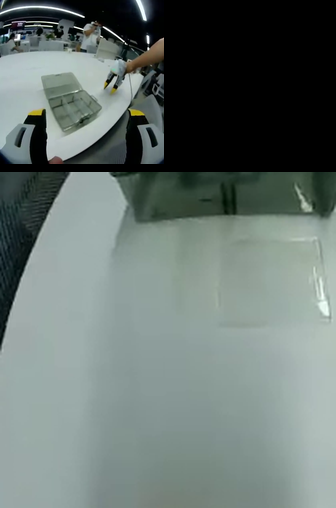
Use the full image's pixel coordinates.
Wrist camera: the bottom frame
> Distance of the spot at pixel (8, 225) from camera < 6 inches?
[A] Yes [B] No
B
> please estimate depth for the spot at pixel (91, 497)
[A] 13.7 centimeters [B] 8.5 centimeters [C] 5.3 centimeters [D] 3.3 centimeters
A
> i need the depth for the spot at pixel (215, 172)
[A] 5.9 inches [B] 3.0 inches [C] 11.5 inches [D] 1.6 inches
A
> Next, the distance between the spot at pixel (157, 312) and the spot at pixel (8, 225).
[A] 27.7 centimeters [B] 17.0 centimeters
B
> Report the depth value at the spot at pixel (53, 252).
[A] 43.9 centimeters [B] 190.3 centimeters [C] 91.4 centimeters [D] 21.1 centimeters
D
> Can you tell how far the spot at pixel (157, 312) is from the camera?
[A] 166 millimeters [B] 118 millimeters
A
